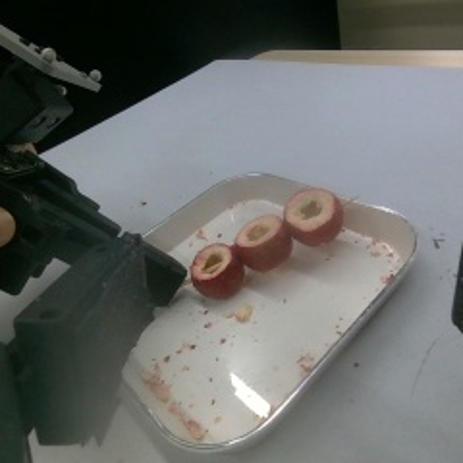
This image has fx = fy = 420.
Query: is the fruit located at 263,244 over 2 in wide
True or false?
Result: False.
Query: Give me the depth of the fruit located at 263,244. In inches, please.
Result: 8.4 in.
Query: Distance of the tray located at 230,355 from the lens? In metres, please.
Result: 0.192 m.
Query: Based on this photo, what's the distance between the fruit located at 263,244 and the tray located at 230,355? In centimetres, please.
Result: 5.7 cm.
